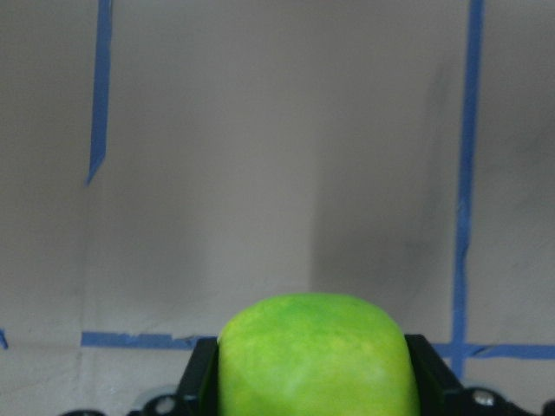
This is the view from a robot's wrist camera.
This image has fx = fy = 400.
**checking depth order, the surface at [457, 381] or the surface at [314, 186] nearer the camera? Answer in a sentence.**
The surface at [457, 381] is closest.

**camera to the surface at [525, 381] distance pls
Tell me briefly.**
Estimated at 26.8 cm.

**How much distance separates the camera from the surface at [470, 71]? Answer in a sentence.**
It's 26.4 cm away.

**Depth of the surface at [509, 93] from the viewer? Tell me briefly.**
26.5 cm, roughly.

